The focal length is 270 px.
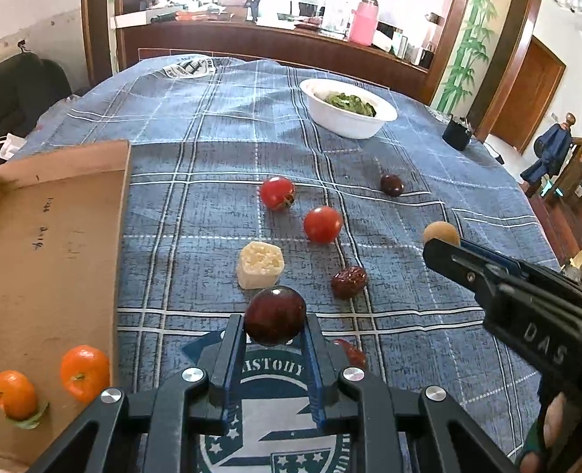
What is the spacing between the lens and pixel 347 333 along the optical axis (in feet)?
0.626

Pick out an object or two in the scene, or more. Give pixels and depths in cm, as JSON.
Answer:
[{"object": "red date", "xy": [348, 282], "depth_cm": 20.1}, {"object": "dark red plum", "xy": [275, 314], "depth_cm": 10.8}, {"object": "small black cup", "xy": [456, 134], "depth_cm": 46.6}, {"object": "cardboard tray", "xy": [40, 244], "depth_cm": 17.2}]

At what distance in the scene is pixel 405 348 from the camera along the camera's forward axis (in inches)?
7.43

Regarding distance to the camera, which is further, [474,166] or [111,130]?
[474,166]

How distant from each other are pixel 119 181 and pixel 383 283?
0.908 ft

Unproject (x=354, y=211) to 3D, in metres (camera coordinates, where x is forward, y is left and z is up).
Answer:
(0.272, -0.064, 0.026)

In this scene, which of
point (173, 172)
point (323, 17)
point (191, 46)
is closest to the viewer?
point (173, 172)

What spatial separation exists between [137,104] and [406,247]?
441 millimetres

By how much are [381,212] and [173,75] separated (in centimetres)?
46.4

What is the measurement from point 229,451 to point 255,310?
0.325ft

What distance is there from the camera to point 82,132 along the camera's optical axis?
0.290 metres

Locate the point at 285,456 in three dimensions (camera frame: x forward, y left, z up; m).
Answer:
(0.127, 0.001, -0.132)

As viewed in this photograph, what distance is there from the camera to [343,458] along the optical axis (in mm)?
129

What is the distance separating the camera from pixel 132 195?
0.238m

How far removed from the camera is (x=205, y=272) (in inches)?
7.91

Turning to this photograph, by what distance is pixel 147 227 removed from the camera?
218mm

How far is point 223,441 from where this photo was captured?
0.126 metres

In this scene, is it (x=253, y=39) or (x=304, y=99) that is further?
(x=253, y=39)
